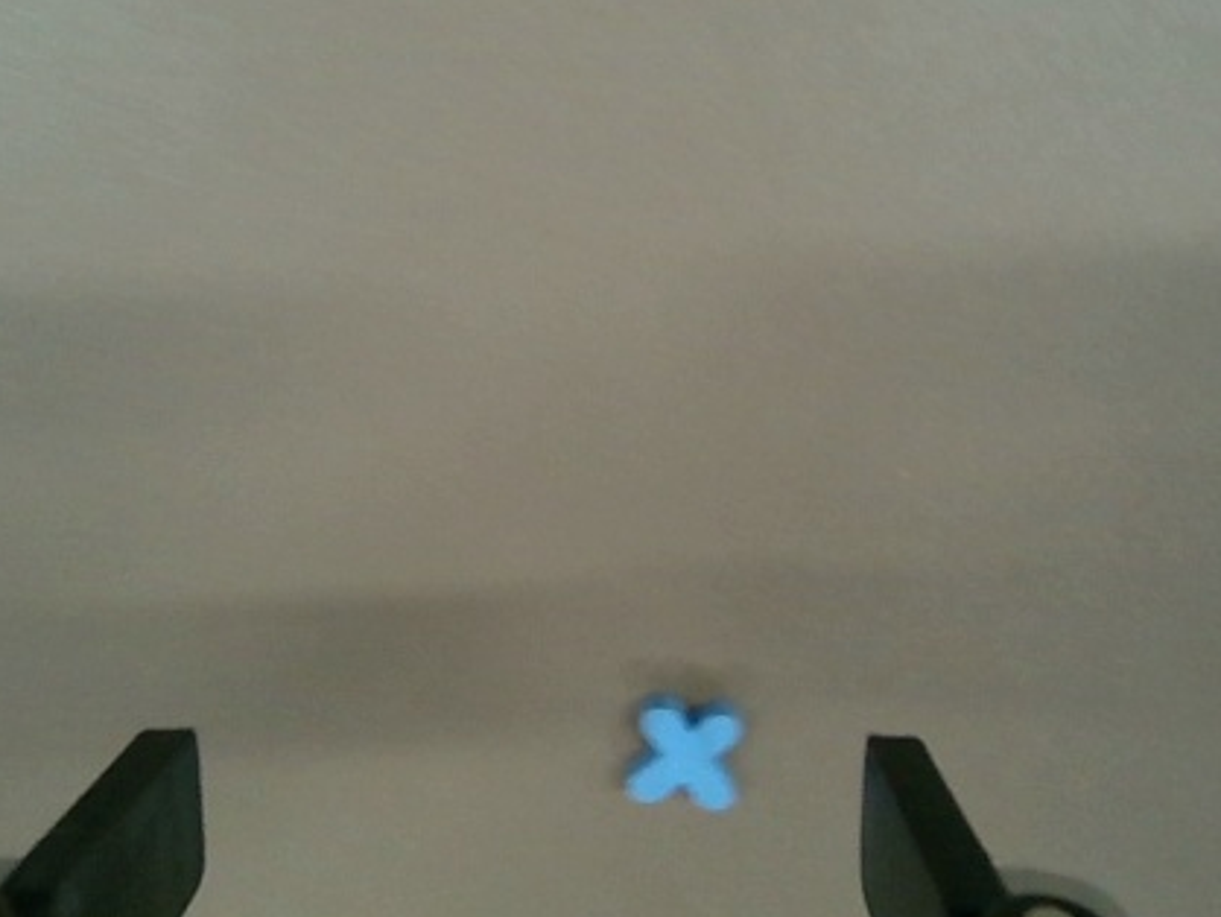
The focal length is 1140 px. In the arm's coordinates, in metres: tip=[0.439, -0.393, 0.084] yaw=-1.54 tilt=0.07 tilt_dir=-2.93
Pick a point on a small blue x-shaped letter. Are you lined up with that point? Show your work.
Small blue x-shaped letter: at (687, 737)
Going straight down, the gripper lands at: (552, 580)
Gap right in the picture ≈ 0.030 m
Gap up in the picture ≈ -0.035 m
Picture right, in the arm's axes = (cos(yaw), sin(yaw)) = (cos(-1.54), sin(-1.54)) = (0.031, -1.000)
Picture up, in the arm's axes = (-sin(yaw), cos(yaw)) = (1.000, 0.031)
Move = gap right · picture right + gap up · picture up = 0.030 · (0.031, -1.000) + (-0.035) · (1.000, 0.031) = (-0.034, -0.031) m
Goal = tip + move = (0.439, -0.393) + (-0.034, -0.031) = (0.405, -0.424) m
Length of the move = √((-0.034)² + (-0.031)²) = 0.046 m
Lined up (within 0.02 m)? 0.046 ≥ 0.02, so no
